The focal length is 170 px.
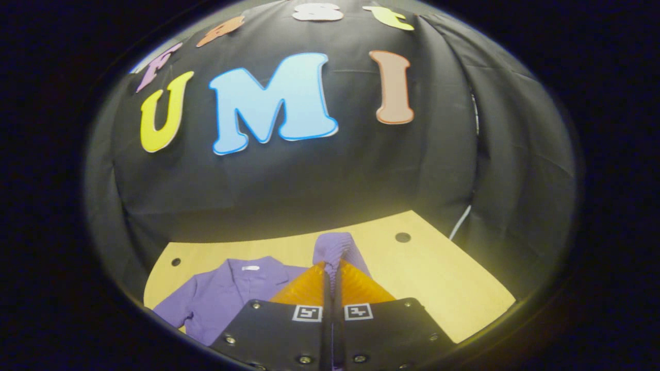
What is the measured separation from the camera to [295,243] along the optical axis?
491 mm

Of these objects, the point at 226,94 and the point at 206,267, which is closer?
the point at 226,94

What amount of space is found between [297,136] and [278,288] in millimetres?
427

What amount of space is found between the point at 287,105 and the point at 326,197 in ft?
1.01

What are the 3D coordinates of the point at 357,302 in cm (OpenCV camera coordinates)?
(1.5, 7.4, 7.3)

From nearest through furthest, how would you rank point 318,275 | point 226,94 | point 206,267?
point 318,275, point 226,94, point 206,267

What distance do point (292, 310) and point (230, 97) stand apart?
485 millimetres

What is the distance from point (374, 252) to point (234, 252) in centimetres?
44.4

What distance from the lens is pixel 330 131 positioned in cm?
39.4

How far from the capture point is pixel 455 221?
0.56m

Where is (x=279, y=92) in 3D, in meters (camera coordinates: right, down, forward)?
(-0.126, -0.273, 0.329)

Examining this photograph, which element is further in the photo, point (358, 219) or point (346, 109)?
point (358, 219)

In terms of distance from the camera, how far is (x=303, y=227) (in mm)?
519

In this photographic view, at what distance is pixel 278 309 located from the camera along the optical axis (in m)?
0.06

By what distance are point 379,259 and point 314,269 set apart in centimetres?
34.2

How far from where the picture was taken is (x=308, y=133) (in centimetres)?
38.5

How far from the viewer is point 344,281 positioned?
3.99 inches

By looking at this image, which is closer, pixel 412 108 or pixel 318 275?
pixel 318 275

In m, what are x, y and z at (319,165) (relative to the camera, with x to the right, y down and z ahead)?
(-0.028, -0.075, 0.435)

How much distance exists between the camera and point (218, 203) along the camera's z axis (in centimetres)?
42.0

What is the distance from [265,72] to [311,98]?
0.16m

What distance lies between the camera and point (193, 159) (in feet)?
1.15

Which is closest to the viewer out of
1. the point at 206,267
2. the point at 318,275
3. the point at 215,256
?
the point at 318,275
